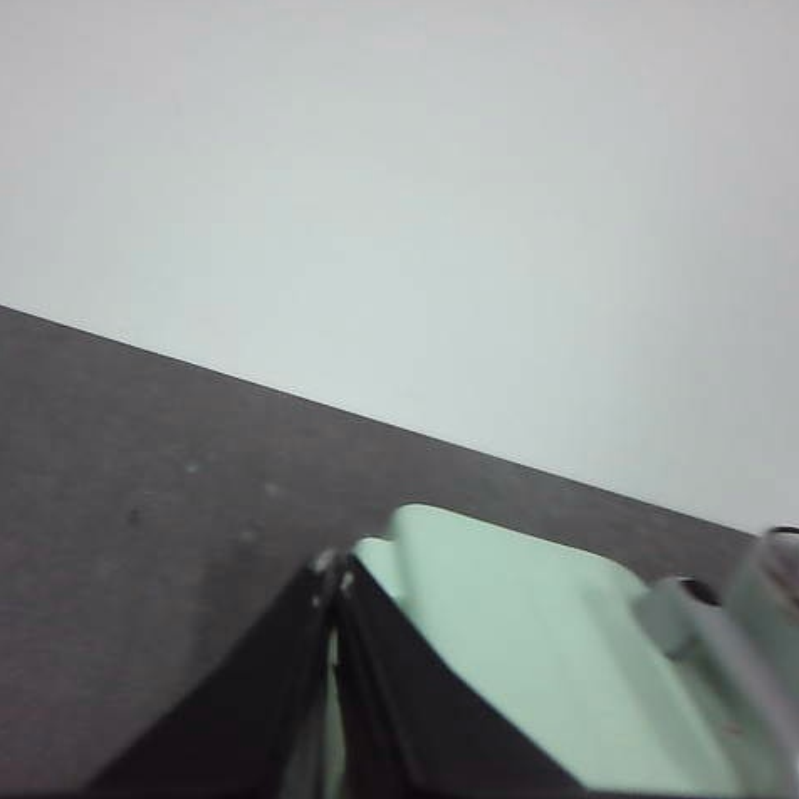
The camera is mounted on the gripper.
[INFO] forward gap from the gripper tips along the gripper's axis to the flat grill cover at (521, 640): 0.193 m.
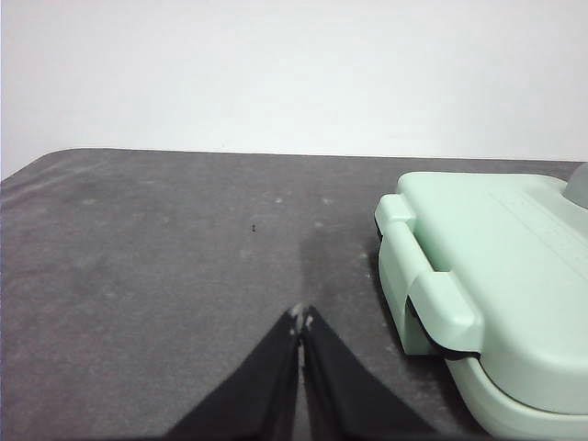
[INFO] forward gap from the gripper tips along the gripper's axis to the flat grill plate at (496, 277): 0.114 m.
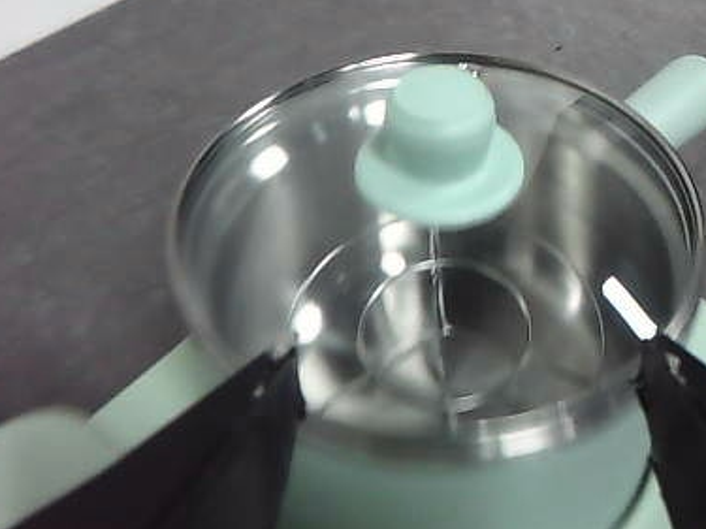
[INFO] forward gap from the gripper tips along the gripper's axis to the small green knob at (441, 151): 0.109 m.
